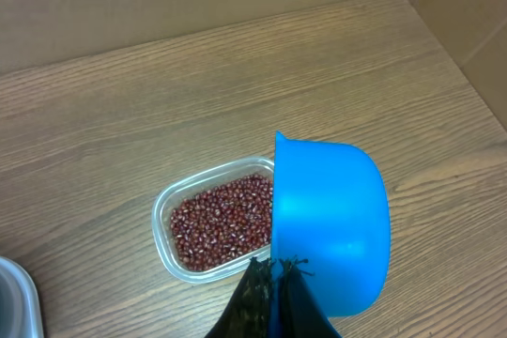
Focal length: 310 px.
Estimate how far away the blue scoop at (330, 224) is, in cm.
10.2
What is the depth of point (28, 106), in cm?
43.3
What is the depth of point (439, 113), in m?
0.52
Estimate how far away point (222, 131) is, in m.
0.46
